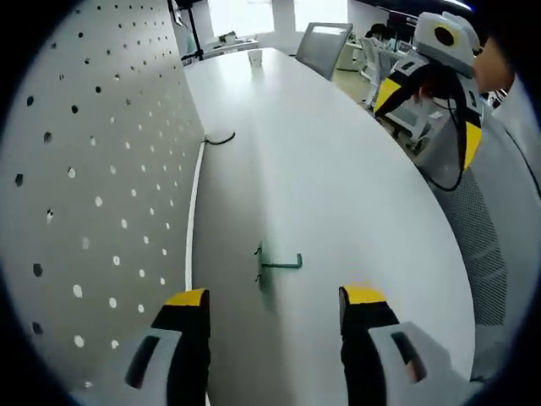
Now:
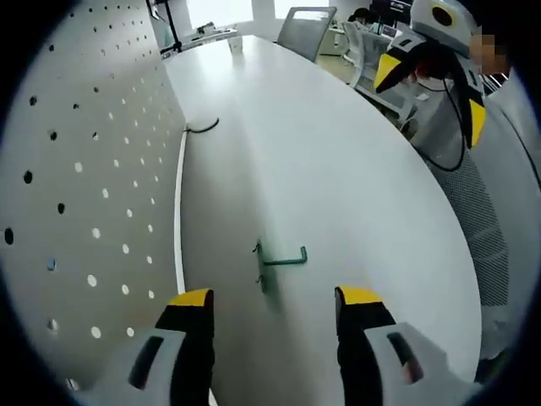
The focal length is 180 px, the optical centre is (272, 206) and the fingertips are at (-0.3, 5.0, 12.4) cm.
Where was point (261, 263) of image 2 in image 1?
[260, 264]
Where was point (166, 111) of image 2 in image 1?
[184, 120]
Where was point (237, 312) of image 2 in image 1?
[232, 313]
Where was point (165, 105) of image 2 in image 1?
[183, 113]
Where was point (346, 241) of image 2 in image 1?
[341, 251]
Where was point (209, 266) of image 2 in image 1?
[214, 274]
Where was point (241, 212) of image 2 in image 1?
[247, 218]
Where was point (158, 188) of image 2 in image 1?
[161, 198]
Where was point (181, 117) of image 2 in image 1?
[199, 128]
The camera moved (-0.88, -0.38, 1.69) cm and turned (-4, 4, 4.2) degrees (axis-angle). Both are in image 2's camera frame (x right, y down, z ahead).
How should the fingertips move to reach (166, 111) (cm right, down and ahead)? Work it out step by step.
Match in image 1: (184, 120)
Lens distortion: too large to triangulate
Depth by eye ≈ 17.7 cm
Right of the camera ≈ -13.7 cm
Down from the camera ≈ -12.3 cm
From the fingertips = (right, down, depth) − fingertips = (-13.7, -12.3, 17.7) − (-0.3, 5.0, 12.4) = (-13.4, -17.3, 5.3) cm
Is that point where the fingertips would close? no
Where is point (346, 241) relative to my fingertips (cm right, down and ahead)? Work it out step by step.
Match in image 1: (341, 251)
Lens distortion: small
With the camera's turn undone = (341, 251) rotated by (4, -4, -4.2) degrees = (329, 232)
Disparity in x = 329 − 346 = -17 px
Pixels from centre = 329 − 272 = 57 px
Depth = (focal length × move right − pixels from centre × move ahead) ÷ disparity = (180 × (-0.88) − 57 × 1.69) ÷ (-17) = (-158.4 − 96.33) ÷ (-17) = -254.73 ÷ (-17) = 15.0 cm
Right of the camera ≈ 6.6 cm
Down from the camera ≈ 3.1 cm
From the fingertips = (right, down, depth) − fingertips = (6.6, 3.1, 15.0) − (-0.3, 5.0, 12.4) = (6.9, -1.9, 2.6) cm
Is that point where the fingertips would close? no
